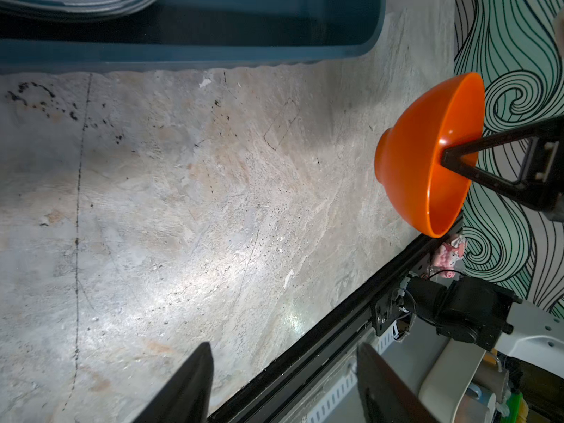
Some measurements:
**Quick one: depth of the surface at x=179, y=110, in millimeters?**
Approximately 193 millimeters.

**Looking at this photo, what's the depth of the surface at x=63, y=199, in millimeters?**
Approximately 157 millimeters.

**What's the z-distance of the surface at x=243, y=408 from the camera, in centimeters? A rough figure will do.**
Approximately 26 centimeters.

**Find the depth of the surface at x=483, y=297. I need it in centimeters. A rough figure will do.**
Approximately 34 centimeters.

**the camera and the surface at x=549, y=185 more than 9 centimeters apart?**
Yes.

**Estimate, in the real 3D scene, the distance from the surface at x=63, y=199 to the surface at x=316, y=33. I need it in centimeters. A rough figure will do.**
Approximately 27 centimeters.

